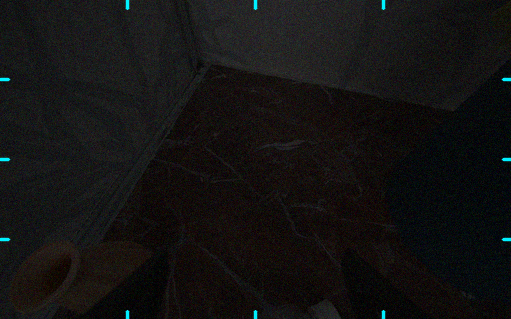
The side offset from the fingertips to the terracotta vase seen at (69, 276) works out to 121 mm left.
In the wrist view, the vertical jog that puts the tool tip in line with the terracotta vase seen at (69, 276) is 30 mm down.
